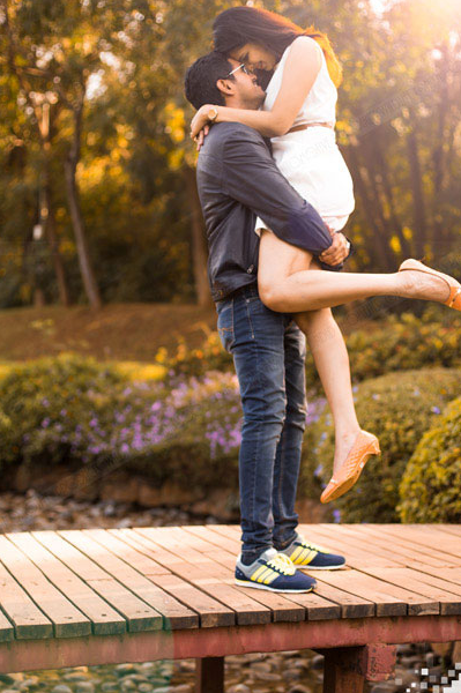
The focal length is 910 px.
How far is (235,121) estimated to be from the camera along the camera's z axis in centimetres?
283

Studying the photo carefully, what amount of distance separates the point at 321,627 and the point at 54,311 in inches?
675

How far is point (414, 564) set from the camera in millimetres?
3251

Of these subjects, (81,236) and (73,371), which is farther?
(81,236)

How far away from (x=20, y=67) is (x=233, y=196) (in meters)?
11.0

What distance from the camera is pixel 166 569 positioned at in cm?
312

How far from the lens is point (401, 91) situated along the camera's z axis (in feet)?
28.8

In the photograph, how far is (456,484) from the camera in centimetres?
431

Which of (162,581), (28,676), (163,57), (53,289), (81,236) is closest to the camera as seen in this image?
(162,581)

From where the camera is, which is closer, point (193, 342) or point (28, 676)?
point (28, 676)

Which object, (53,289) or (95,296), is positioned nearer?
(95,296)

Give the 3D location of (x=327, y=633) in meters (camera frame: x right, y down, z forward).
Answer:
(0.29, 0.84, 2.67)

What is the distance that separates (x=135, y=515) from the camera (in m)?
7.80

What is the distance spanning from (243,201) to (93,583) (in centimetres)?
130

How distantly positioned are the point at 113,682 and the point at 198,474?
11.1ft

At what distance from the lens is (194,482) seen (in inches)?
307

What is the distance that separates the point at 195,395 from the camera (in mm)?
8362

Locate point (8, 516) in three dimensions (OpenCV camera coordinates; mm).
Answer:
(-1903, 1462, 7847)

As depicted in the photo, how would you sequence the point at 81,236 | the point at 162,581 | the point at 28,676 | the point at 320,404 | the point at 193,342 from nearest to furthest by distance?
the point at 162,581 < the point at 28,676 < the point at 320,404 < the point at 193,342 < the point at 81,236

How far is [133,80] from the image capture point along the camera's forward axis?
1354 cm

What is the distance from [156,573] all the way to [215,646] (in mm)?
531

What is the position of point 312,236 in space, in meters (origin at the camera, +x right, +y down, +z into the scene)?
(0.25, -0.34, 2.81)

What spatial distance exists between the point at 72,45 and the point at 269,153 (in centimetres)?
1174
